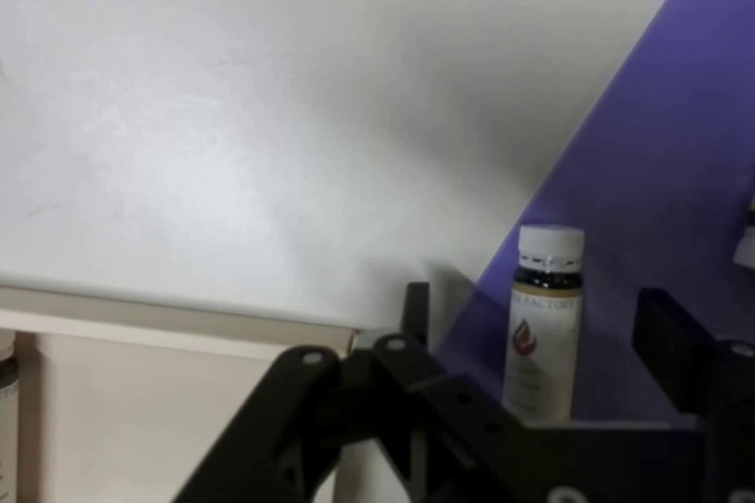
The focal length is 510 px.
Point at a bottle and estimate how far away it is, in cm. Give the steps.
Position in the image: (545, 343)
Opposite edges: (508, 321), (579, 328)
Apparent size = sqrt((579 - 508)**2 + (328 - 321)**2) = 71 px
True size ~ 2.3 cm
Depth = focal length * true size / apparent size = 510 * 2.3 / 71 = 16.5 cm
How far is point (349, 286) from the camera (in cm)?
18.7
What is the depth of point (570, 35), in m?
0.18
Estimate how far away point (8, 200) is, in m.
0.17
